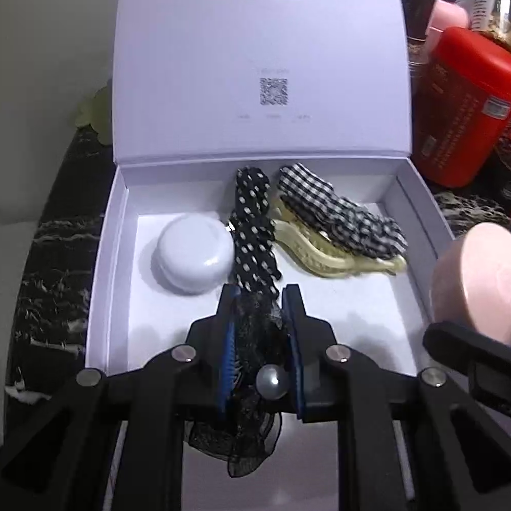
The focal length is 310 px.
- Between saying the round pink case at (486,285) is on the photo's right and saying it is on the photo's left, which is accurate, the first or the second?
1) the second 2) the first
- 2
- Suppose two grippers wait at opposite side edges of the image. Which one, left or right, has the shorter reach to the checked scrunchie at (338,209)?
1) right 2) left
- 1
- If you faced the camera, which of your ears, right or left, would be farther from the red canister?
1) left 2) right
- 2
- If the wrist camera were aimed at the checked scrunchie at (338,209), which way should it pan to aim at the red canister, left or right?
1) right 2) left
- 1
